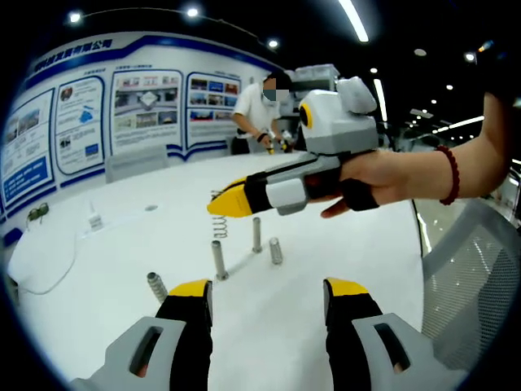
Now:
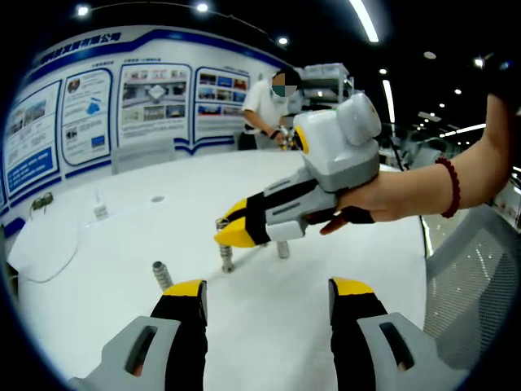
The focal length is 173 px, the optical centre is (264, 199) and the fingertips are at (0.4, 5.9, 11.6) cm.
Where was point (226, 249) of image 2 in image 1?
[220, 257]
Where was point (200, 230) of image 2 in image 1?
[194, 237]
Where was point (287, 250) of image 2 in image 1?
[281, 255]
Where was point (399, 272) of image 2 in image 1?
[395, 273]
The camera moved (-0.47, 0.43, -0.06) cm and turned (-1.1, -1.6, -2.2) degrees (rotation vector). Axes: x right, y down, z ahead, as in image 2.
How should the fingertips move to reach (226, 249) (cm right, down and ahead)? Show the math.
Same point in image 1: (220, 257)
Lens distortion: small
Without the rotation = (220, 257) rotated by (1.1, 1.6, 2.2) degrees = (223, 251)
Parallax in x = 223 - 226 = -3 px, too small to triangulate
Depth ≈ 19.9 cm
Right of the camera ≈ -4.6 cm
Down from the camera ≈ 6.0 cm
From the fingertips = (right, down, depth) - fingertips = (-4.6, 6.0, 19.9) - (0.4, 5.9, 11.6) = (-5.0, 0.1, 8.3) cm
Between the fingers? no
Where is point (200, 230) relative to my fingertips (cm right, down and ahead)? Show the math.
Same point in image 1: (194, 237)
Lens distortion: small
Without the rotation = (194, 237) rotated by (1.1, 1.6, 2.2) degrees = (198, 231)
Parallax in x = 198 - 200 = -2 px, too small to triangulate
Depth ≈ 29.9 cm
Right of the camera ≈ -11.7 cm
Down from the camera ≈ 5.5 cm
From the fingertips = (right, down, depth) - fingertips = (-11.7, 5.5, 29.9) - (0.4, 5.9, 11.6) = (-12.1, -0.4, 18.3) cm
Between the fingers? no
